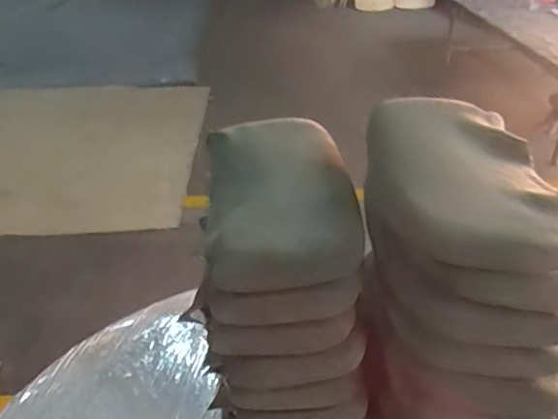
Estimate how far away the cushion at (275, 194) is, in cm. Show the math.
Edges: (283, 118), (283, 290)
Physical size ≈ 24.7 cm
Size in pixels = 290 − 118 = 172 px
Focal length ≈ 570 px
Distance from the camera = focal length × physical size / size in pixels = 570 × 24.7 / 172 = 81.9 cm
